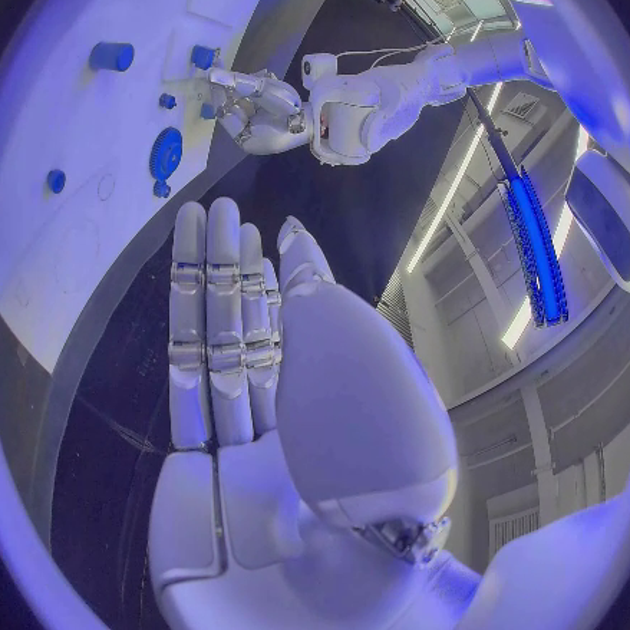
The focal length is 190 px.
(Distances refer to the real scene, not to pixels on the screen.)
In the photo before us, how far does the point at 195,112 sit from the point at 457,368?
298.4cm

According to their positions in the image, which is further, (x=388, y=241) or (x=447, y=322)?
(x=447, y=322)

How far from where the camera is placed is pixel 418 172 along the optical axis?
1.042 m

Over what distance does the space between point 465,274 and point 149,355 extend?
3.342m

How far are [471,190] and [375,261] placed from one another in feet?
8.751

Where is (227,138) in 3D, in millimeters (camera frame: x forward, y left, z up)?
(354, 208, 332)

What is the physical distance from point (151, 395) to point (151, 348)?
139 millimetres

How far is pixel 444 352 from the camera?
2094 mm

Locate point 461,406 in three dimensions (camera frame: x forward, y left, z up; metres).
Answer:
(1.575, -1.508, -0.774)

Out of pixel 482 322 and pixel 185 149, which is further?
pixel 482 322

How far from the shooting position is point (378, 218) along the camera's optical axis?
1150 mm

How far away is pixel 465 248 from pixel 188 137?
2.794m

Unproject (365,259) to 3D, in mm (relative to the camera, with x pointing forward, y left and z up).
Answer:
(1270, -343, 306)

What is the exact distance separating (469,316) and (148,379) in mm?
3351

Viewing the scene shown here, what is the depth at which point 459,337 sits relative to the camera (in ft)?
7.494

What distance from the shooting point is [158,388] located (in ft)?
1.821

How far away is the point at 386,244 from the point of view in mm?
1246

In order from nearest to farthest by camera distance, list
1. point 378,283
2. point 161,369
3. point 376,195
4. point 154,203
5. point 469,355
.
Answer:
point 154,203, point 161,369, point 376,195, point 378,283, point 469,355

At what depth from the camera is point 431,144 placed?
96.7 cm

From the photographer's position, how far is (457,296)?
241.3cm

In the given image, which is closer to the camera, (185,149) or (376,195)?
(185,149)

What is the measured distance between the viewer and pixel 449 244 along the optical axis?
240.1 cm

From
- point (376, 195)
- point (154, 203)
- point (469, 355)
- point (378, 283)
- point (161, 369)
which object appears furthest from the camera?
point (469, 355)
